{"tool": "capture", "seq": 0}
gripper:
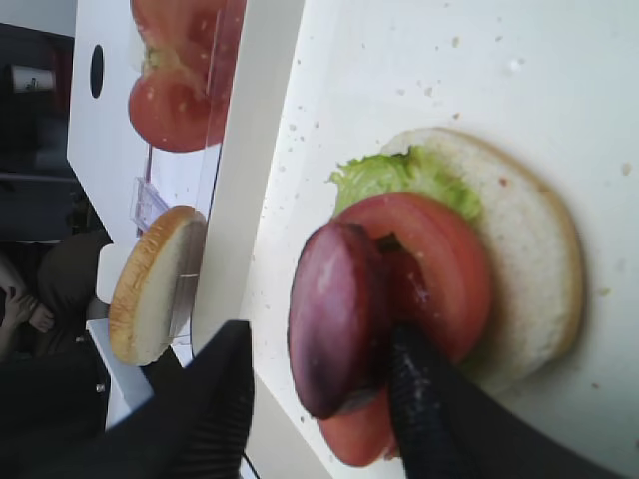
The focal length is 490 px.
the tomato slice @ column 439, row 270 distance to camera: 4.7 inches
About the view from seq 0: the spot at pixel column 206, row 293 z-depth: 10.3 inches
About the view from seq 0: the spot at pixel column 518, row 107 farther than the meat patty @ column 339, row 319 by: 0.9 inches
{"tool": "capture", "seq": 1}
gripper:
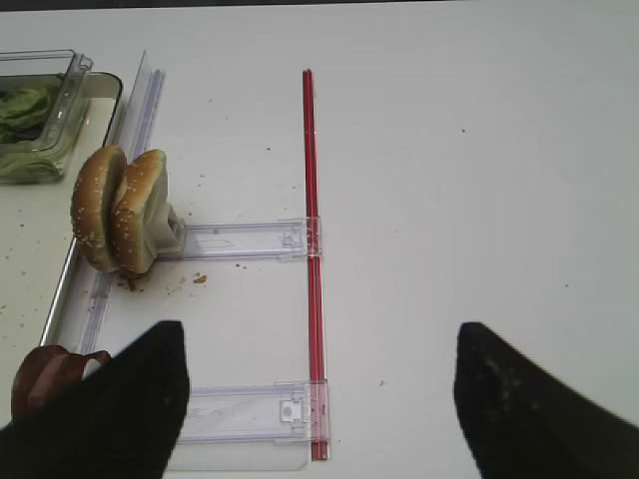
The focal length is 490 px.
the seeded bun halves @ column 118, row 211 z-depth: 12.9 inches
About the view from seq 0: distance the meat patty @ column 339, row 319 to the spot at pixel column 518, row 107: 3.1 inches
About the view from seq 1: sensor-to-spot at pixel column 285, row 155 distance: 18.5 inches
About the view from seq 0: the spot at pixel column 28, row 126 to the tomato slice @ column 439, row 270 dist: 132.5 inches
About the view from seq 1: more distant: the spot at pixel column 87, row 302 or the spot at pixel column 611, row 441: the spot at pixel column 87, row 302
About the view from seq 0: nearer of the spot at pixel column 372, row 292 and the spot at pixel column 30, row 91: the spot at pixel column 372, row 292
